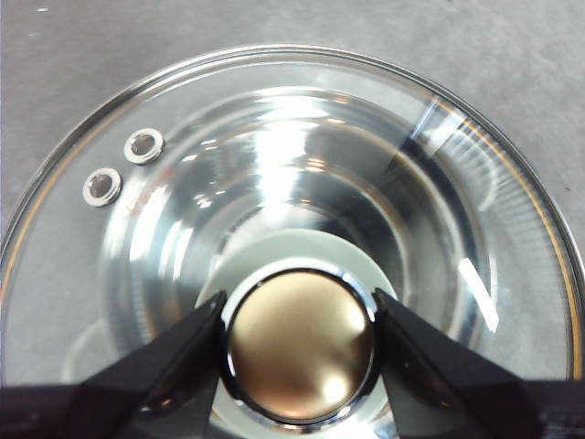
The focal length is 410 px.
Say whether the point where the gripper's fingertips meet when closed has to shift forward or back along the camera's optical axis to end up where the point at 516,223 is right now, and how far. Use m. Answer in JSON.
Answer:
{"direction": "forward", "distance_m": 0.036}

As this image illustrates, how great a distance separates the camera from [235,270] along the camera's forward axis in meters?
0.128

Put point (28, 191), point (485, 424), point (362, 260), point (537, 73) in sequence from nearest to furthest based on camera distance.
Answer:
1. point (485, 424)
2. point (362, 260)
3. point (28, 191)
4. point (537, 73)

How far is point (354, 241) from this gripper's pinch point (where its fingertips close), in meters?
0.079

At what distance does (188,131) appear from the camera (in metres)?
0.177

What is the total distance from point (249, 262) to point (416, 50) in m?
0.438

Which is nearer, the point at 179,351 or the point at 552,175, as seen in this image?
the point at 179,351

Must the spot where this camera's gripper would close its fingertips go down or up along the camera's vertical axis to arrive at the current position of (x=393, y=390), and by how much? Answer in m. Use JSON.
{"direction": "down", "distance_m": 0.017}

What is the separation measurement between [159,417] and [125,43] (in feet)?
1.508

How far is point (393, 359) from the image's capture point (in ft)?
0.349

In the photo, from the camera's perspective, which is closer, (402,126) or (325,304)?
(325,304)

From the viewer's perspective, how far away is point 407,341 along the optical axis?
96mm

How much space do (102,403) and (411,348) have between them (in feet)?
0.207

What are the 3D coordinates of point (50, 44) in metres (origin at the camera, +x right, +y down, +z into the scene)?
(-0.262, -0.185, 0.439)

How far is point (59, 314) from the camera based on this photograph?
14.01 inches

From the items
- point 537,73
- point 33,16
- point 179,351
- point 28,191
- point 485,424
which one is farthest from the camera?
point 537,73

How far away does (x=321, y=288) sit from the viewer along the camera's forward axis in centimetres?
10.8

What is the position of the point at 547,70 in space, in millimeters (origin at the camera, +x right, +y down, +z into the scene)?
(291, -176, 490)

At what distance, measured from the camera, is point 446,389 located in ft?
0.258

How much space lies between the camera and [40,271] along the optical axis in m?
0.360

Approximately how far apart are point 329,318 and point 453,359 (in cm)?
3.2

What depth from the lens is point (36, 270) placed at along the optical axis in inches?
14.16

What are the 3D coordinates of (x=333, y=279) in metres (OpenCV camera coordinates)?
(0.009, 0.016, 0.110)

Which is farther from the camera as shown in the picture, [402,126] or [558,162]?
[558,162]

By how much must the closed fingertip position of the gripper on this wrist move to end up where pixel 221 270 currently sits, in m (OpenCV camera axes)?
(-0.025, -0.011, 0.002)

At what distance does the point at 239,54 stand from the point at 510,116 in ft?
1.297

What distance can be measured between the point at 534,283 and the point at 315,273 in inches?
4.92
